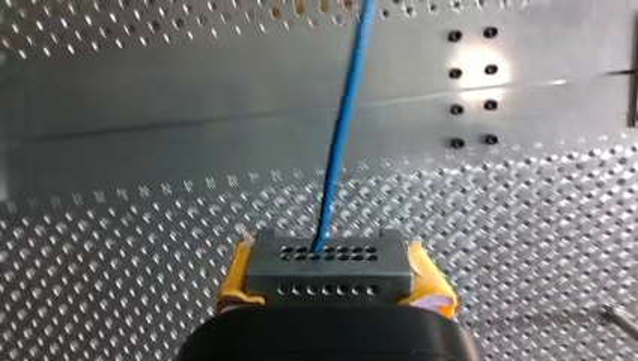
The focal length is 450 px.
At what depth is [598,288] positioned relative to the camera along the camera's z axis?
45.6 cm

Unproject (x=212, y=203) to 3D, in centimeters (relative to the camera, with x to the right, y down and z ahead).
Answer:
(-10.0, 1.0, 41.7)

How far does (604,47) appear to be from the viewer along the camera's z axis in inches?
15.49

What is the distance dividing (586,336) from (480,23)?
334mm

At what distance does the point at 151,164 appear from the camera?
405mm

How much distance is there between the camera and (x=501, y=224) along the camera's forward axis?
43.4 cm

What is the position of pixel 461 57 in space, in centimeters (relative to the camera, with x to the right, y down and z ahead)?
(12.1, -11.6, 39.1)

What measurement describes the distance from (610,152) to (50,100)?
49.9 centimetres

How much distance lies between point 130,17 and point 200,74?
70 mm

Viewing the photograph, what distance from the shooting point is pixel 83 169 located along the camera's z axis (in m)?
0.404

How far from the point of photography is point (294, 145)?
0.406 m

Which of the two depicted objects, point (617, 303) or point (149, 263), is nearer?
point (149, 263)

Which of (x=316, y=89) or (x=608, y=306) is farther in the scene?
(x=608, y=306)

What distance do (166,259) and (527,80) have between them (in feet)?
1.200

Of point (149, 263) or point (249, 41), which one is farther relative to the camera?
point (149, 263)

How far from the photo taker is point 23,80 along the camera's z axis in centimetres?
38.2

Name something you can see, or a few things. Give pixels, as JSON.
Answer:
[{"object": "blue cable", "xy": [342, 128]}]

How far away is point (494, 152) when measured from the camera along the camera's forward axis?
0.415 m
